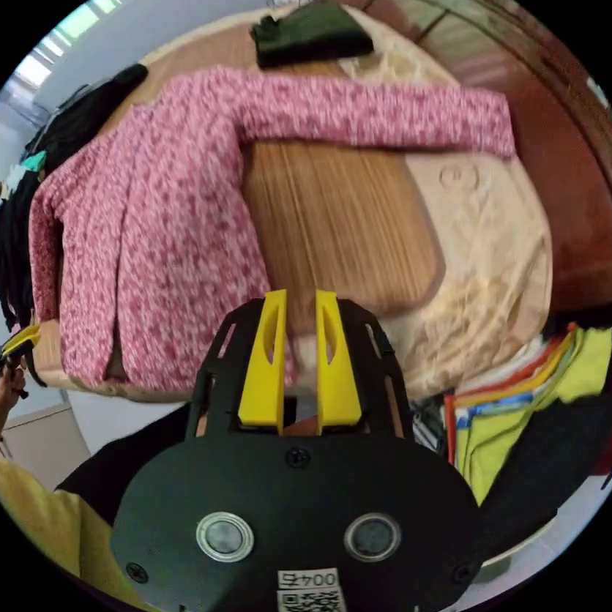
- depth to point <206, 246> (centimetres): 30.5
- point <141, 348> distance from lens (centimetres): 31.8
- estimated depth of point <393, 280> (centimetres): 31.2
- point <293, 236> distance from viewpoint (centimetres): 32.4
